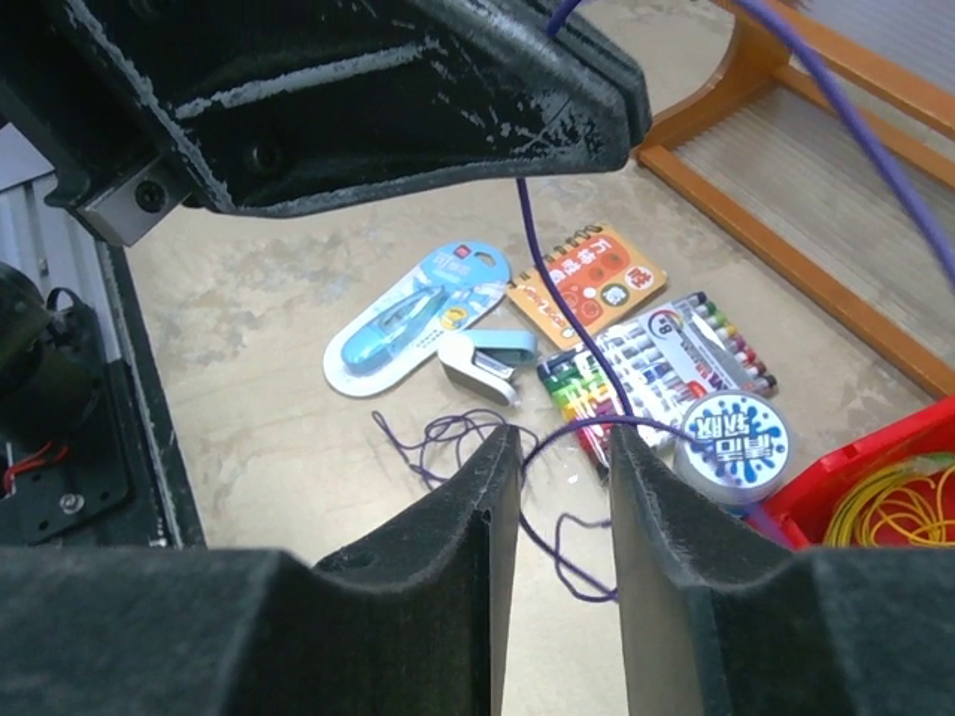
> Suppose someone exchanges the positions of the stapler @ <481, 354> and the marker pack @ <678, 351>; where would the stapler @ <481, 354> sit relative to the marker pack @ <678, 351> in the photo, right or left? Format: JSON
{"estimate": "right"}
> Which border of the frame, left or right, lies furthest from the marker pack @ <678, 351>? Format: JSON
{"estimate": "left"}
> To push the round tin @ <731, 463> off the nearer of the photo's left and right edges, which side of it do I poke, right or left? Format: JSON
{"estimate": "left"}
